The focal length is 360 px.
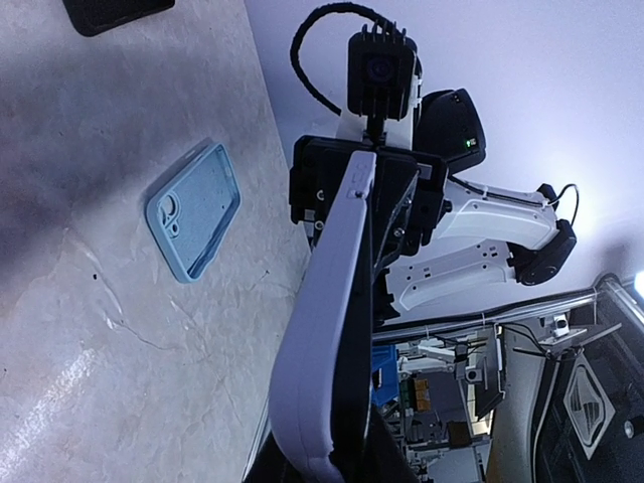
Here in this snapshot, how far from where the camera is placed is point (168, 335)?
0.773 ft

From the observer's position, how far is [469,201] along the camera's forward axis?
0.365 m

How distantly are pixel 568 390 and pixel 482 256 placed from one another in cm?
421.8

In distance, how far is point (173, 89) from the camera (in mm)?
286

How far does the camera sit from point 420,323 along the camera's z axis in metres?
0.846

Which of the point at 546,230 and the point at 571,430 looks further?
the point at 571,430

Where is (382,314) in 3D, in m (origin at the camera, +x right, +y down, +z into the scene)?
(0.095, 0.114, 0.551)

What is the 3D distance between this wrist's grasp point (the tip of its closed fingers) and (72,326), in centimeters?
14.7

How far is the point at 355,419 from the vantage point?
61mm

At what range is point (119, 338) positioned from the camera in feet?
0.612

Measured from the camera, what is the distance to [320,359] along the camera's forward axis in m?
0.061

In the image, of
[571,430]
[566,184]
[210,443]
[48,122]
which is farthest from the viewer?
[571,430]

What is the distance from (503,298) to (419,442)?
321.6 cm

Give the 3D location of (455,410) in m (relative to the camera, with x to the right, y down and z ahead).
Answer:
(1.473, 1.867, 3.476)

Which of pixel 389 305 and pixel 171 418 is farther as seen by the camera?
pixel 389 305

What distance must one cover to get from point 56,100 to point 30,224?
0.250 ft

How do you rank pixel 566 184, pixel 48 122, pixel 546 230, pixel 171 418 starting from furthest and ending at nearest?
pixel 566 184
pixel 546 230
pixel 171 418
pixel 48 122

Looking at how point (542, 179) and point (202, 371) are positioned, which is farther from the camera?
point (542, 179)

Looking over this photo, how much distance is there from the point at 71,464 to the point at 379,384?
0.836 m

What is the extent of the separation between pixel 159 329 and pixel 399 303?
394 mm

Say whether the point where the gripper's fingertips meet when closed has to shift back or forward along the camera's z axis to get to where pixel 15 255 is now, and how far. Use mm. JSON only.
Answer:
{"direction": "forward", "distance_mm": 29}

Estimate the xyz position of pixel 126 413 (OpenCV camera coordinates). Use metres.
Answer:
(-0.118, 0.103, 0.174)

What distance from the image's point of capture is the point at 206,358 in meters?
0.279

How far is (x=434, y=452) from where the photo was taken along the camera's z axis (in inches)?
121.43

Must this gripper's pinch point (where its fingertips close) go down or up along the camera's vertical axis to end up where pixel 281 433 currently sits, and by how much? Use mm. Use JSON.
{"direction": "up", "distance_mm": 18}

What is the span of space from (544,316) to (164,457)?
900mm

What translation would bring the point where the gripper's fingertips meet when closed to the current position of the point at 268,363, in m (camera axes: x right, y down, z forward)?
(-0.066, 0.094, 0.309)
